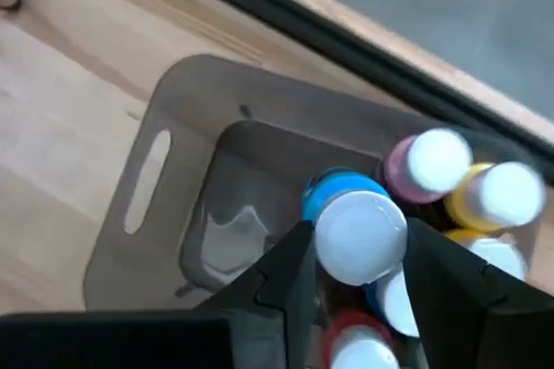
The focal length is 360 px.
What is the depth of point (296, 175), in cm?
25.2
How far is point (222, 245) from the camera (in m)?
0.245
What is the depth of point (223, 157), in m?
0.252
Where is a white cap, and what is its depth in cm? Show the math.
Location: (362, 226)
Endpoints: (360, 191), (360, 284)
Size in pixels = 284 - 191 = 93 px
Actual size ≈ 2.7 cm
Depth = focal length × actual size / size in pixels = 360 × 2.7 / 93 = 10.5 cm
